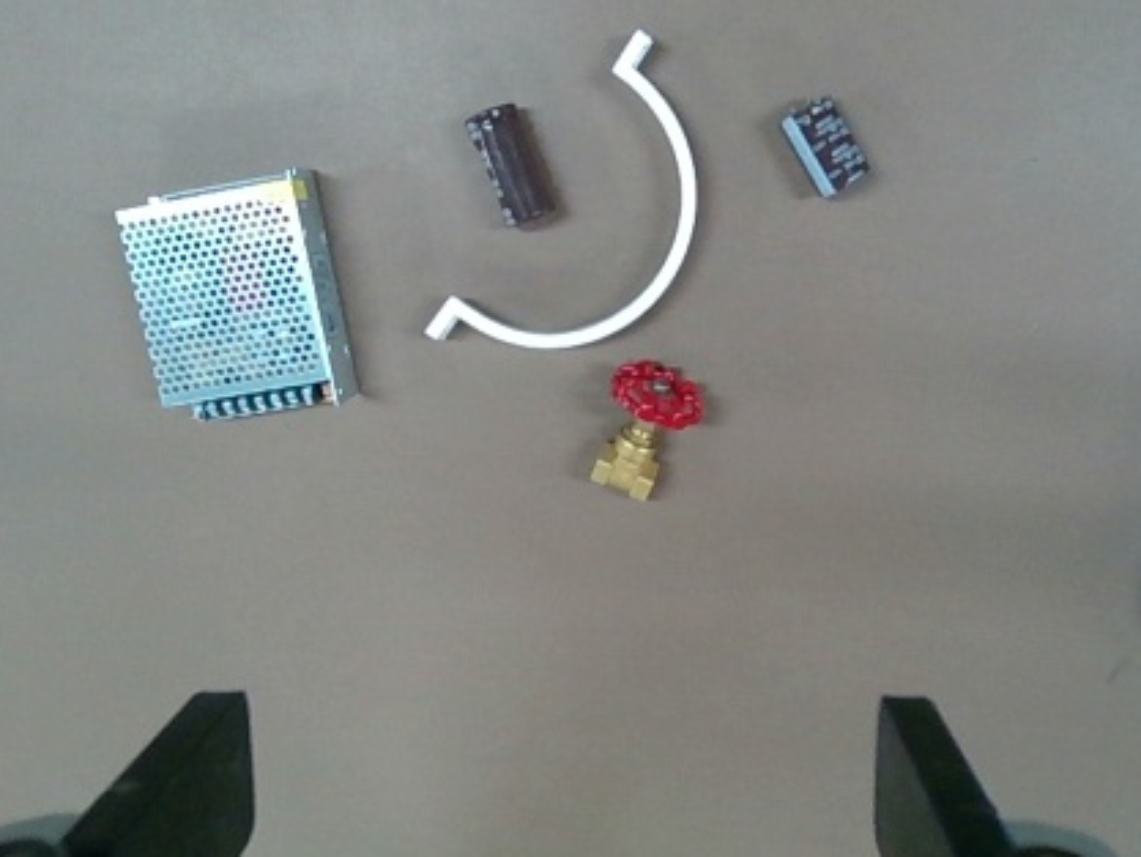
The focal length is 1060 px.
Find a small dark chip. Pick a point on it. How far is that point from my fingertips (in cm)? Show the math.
Where the fingertips would meet: pixel (563, 755), depth ≈ 16.4 cm
Small dark chip: pixel (819, 135), depth ≈ 54.5 cm
Ahead = object depth − fingertip depth = 54.5 − 16.4 = 38.1 cm
Right of the fingertips ≈ 10.8 cm
Down from the fingertips ≈ -17.4 cm
Total distance = √(ahead² + right² + down²) = √(38.1² + 10.8² + (-17.4)²) = 43.3 cm
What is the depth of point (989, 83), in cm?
56.2
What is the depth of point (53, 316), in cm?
61.2
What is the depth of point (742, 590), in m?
0.616
